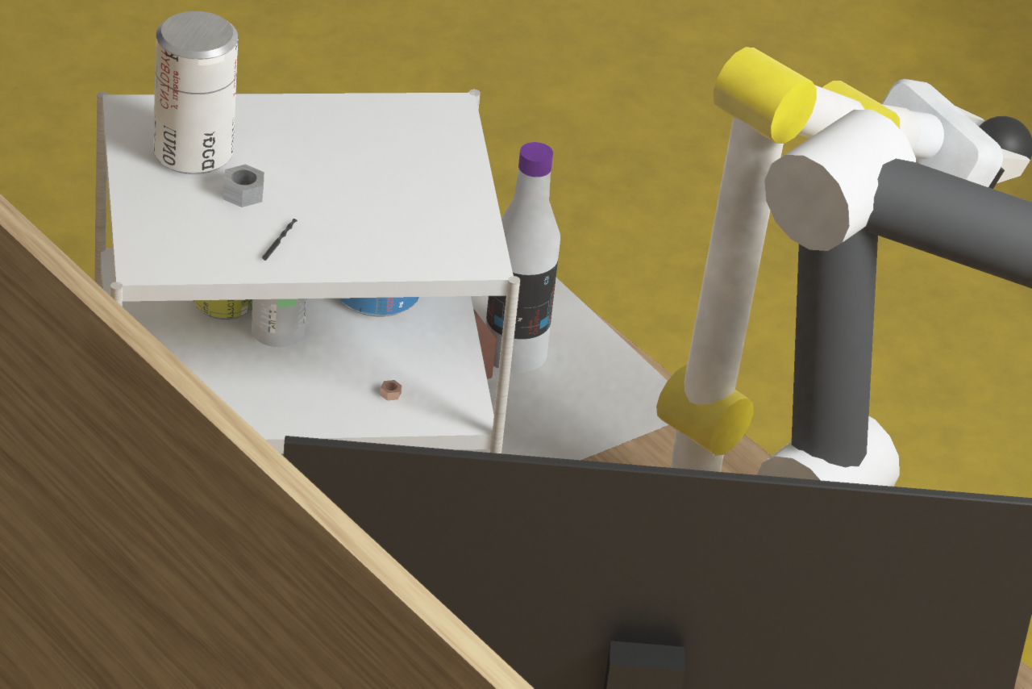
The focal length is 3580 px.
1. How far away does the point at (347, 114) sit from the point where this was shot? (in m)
3.03 m
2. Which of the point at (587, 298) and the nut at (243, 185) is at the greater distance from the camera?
The point at (587, 298)
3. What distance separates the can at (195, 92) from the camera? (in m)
2.89 m
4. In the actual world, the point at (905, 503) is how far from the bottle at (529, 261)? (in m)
0.76 m
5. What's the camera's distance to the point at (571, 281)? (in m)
4.64 m
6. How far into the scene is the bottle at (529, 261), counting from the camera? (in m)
3.24 m
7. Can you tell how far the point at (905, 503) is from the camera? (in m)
2.55 m
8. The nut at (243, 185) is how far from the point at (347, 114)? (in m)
0.16 m
